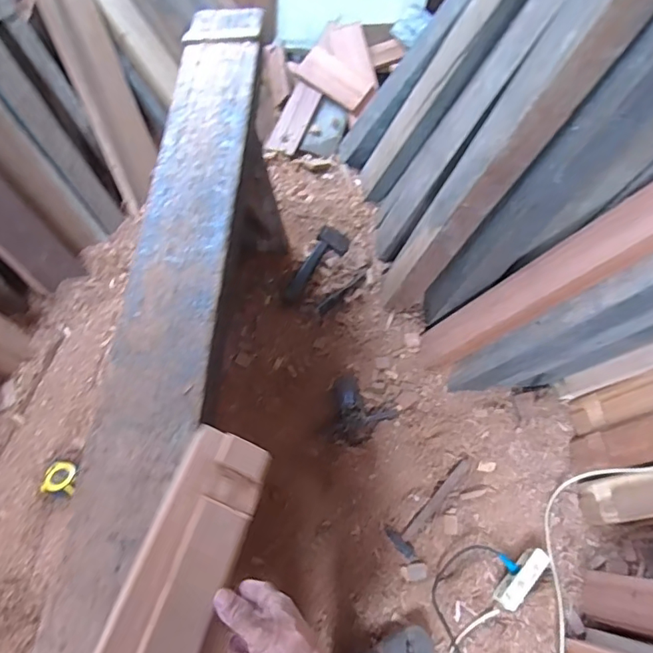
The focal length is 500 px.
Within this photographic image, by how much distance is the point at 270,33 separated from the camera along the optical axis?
6.438 feet

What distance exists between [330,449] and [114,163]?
108.9cm

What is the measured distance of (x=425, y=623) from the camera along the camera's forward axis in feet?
3.890

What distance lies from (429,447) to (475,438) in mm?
128

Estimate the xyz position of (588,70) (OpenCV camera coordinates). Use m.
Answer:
(0.446, -0.436, 0.855)

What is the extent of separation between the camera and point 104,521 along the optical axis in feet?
2.378

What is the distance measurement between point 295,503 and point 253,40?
1.196 metres

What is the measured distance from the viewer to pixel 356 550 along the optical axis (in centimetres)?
125.6

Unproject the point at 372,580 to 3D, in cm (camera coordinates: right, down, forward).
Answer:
(11.3, 62.0, 122.7)

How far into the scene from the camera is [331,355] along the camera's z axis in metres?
1.507

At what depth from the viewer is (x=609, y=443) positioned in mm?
1285

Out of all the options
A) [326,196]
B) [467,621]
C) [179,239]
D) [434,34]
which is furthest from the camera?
[326,196]

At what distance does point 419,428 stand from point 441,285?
40.5 centimetres

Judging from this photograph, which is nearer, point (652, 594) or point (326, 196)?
point (652, 594)

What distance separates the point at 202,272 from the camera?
0.943 m

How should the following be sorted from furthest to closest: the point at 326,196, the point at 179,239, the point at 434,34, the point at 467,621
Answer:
the point at 326,196 → the point at 434,34 → the point at 467,621 → the point at 179,239

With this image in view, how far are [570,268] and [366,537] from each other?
81.0 centimetres

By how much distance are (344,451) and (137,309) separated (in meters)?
0.705

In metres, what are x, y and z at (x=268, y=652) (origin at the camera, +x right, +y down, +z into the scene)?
(-0.056, 0.313, 0.482)

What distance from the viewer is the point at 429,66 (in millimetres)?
1370

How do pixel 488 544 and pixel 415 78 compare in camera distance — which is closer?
pixel 488 544

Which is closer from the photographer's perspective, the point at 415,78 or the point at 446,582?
the point at 446,582

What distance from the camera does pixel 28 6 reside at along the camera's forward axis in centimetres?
135.7
